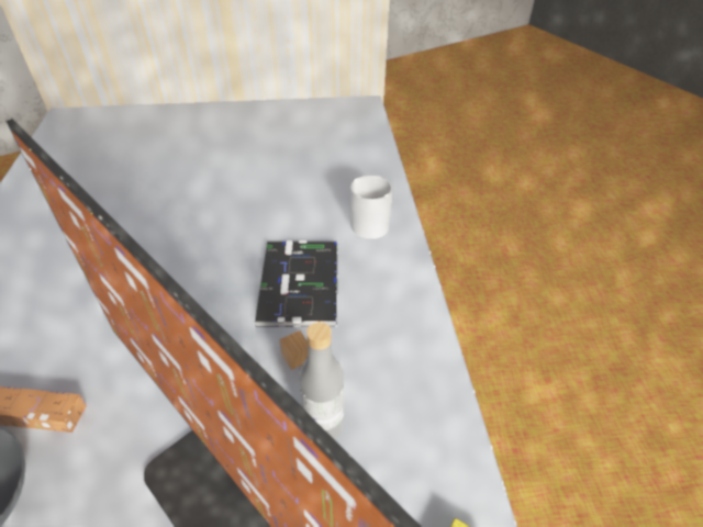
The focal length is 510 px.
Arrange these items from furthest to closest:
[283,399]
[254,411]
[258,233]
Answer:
[258,233]
[254,411]
[283,399]

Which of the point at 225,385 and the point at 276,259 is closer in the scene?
the point at 225,385

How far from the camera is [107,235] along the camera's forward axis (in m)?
0.44

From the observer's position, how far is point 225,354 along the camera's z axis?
34.2cm

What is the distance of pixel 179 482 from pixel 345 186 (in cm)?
75.2

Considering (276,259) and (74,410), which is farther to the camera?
(276,259)

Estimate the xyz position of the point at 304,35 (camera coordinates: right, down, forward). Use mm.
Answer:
(-131, -641, 1422)

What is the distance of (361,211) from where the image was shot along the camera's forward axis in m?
1.04

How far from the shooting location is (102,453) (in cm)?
74.2

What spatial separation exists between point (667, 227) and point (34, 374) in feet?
7.57

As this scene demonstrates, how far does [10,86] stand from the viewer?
2.34 meters

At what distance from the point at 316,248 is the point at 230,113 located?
2.162ft

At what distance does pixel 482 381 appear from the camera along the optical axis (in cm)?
160.0

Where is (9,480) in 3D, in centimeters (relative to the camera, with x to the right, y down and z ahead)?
(-47.6, 30.1, 70.3)

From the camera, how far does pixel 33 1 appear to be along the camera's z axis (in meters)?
1.29

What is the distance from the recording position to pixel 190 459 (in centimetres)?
72.8

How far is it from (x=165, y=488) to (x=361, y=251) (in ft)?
1.85
